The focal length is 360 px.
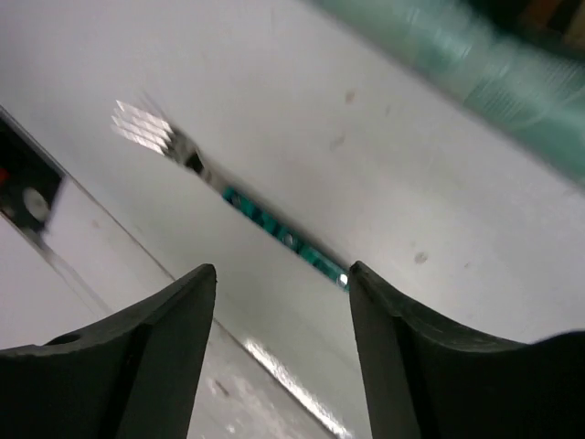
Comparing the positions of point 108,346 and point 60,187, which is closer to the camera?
point 108,346

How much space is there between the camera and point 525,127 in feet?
0.587

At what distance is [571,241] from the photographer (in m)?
0.187

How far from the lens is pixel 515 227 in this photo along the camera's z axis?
19.5 cm

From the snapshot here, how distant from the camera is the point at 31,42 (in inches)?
11.23

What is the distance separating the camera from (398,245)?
0.222m

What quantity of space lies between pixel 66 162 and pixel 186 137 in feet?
0.434

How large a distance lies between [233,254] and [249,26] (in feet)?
0.504

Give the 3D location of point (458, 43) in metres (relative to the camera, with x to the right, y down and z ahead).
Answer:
(0.081, -0.088, 0.176)

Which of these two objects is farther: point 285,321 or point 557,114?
point 285,321

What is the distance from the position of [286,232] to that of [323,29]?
0.414 feet

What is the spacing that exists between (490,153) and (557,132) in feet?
0.097

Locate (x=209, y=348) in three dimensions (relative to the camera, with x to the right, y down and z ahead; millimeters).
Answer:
(-72, 108, 308)

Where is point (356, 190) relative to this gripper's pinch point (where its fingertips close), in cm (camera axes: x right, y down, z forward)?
(4.3, -3.9, 7.3)

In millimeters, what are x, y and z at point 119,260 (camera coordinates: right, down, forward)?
(-154, 34, 317)

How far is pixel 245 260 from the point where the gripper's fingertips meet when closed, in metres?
0.123

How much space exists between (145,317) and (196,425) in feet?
1.021

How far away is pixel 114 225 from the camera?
0.308 metres

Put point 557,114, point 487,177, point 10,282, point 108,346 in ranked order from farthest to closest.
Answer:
1. point 10,282
2. point 487,177
3. point 557,114
4. point 108,346

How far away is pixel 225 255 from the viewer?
27.3 centimetres

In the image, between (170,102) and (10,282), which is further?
(10,282)

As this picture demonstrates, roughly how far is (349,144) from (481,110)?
0.071m

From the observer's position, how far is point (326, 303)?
0.252 meters

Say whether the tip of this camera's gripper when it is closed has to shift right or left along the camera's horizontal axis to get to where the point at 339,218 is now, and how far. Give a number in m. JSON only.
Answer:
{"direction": "right", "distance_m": 0.034}

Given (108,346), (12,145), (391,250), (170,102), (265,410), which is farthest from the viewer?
(12,145)

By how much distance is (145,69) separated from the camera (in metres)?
0.252

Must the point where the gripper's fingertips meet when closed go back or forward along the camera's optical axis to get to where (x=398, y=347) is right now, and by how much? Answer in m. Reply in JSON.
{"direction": "back", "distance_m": 0.073}
